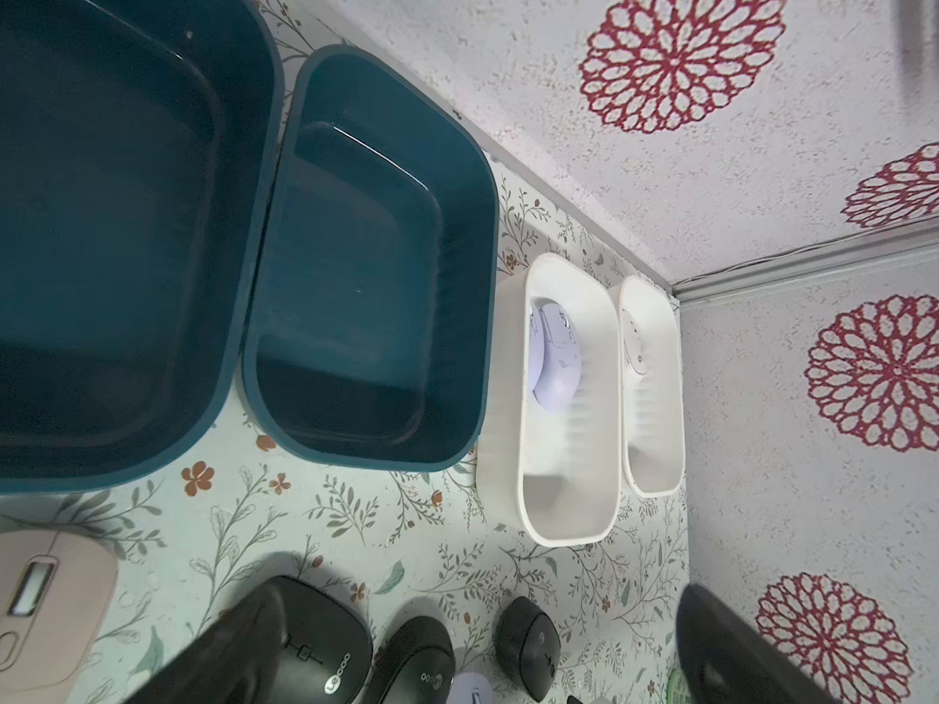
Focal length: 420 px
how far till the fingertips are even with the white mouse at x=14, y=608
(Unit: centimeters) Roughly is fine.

I'd say 5 centimeters.

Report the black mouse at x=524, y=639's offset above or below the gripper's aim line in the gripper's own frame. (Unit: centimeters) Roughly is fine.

Shift 27 centimeters down.

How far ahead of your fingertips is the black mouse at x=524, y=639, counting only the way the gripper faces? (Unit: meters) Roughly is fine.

Looks like 0.16 meters.

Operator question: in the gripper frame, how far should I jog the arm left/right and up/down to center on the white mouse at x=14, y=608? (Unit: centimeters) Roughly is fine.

Shift 19 centimeters to the left and 7 centimeters down.

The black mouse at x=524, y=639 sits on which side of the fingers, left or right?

Right, that's it.

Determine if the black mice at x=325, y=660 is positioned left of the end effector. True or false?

true

